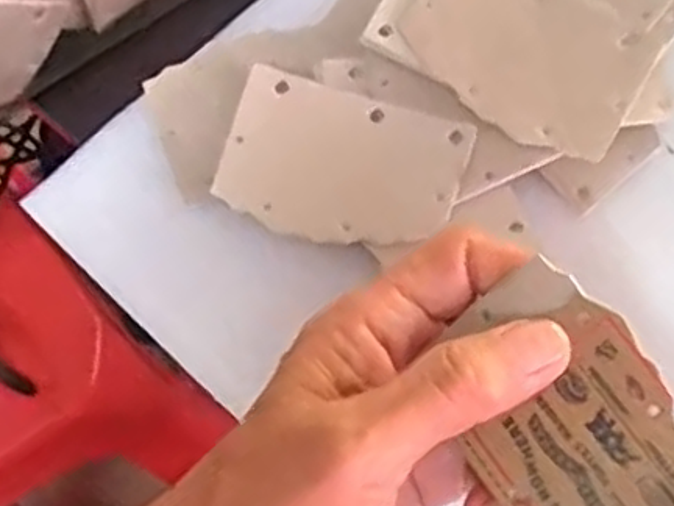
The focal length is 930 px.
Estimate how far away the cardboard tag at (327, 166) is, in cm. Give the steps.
Edges: (226, 136), (455, 203)
True size: about 8.5 cm
Apparent size = sqrt((455 - 226)^2 + (203 - 136)^2) = 239 px
Distance = focal length * true size / apparent size = 930 * 8.5 / 239 = 33.1 cm
